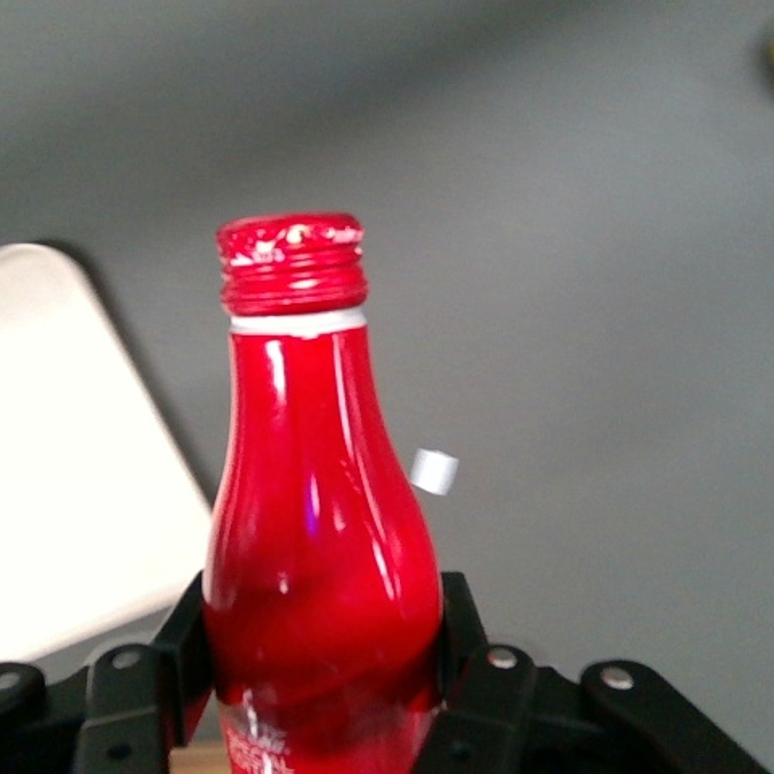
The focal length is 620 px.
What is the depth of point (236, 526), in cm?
12.3
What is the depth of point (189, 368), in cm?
41.6
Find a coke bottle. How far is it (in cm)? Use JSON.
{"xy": [320, 573], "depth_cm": 11.8}
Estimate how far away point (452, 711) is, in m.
0.08
